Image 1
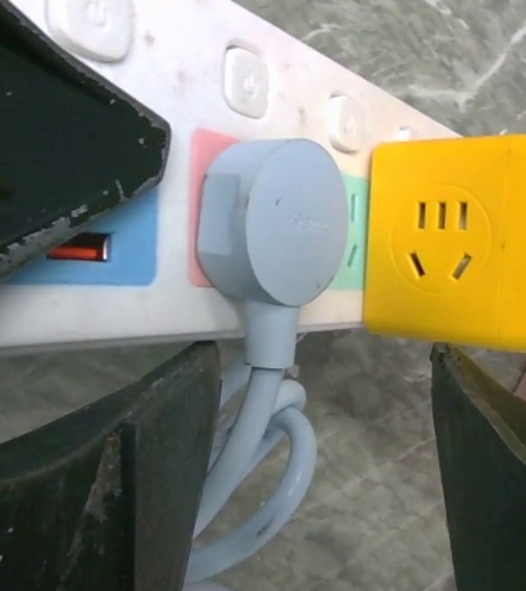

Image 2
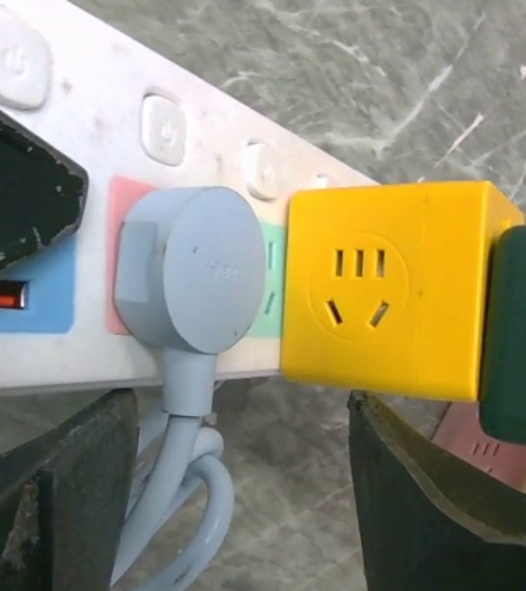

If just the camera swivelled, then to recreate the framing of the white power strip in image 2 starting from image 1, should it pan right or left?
right

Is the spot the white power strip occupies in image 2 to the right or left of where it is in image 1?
left

